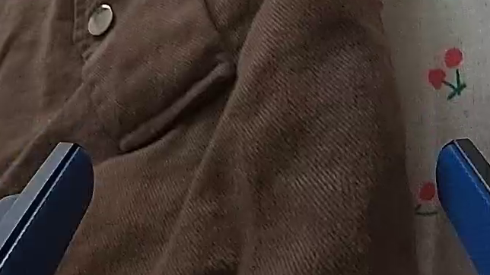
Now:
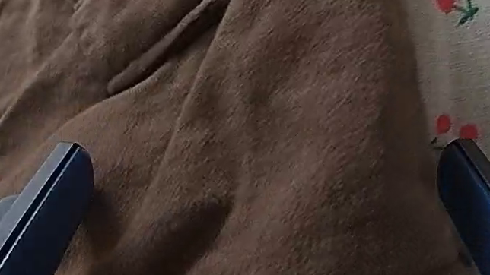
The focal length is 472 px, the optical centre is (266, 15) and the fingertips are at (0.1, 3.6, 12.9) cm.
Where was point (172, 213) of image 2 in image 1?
out of view
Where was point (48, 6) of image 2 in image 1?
[57, 50]
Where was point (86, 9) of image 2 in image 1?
[96, 64]
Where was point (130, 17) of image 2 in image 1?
[141, 81]
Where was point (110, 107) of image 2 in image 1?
[123, 166]
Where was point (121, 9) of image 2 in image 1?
[132, 71]
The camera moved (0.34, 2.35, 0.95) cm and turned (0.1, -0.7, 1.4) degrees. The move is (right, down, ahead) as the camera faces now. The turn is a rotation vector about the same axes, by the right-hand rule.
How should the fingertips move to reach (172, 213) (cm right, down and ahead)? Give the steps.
Same point in image 1: out of view, so can't triangulate
Estimated depth ≈ 9.9 cm
Right of the camera ≈ -2.1 cm
Down from the camera ≈ 4.5 cm
From the fingertips = (right, down, depth) - fingertips = (-2.1, 4.5, 9.9) - (0.1, 3.6, 12.9) = (-2.2, 0.9, -3.0) cm
If I closed now, would that point be between the fingertips? maybe
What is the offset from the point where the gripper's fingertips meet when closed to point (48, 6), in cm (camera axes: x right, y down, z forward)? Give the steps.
Same point in image 1: (57, 50)
Lens distortion: too large to triangulate
Estimated depth ≈ 19.7 cm
Right of the camera ≈ -9.9 cm
Down from the camera ≈ -0.4 cm
From the fingertips = (right, down, depth) - fingertips = (-9.9, -0.4, 19.7) - (0.1, 3.6, 12.9) = (-10.0, -4.0, 6.8) cm
If I closed now, would that point be between the fingertips? no
